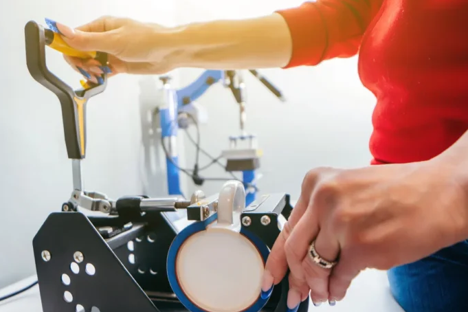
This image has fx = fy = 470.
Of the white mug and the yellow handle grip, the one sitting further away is the yellow handle grip.
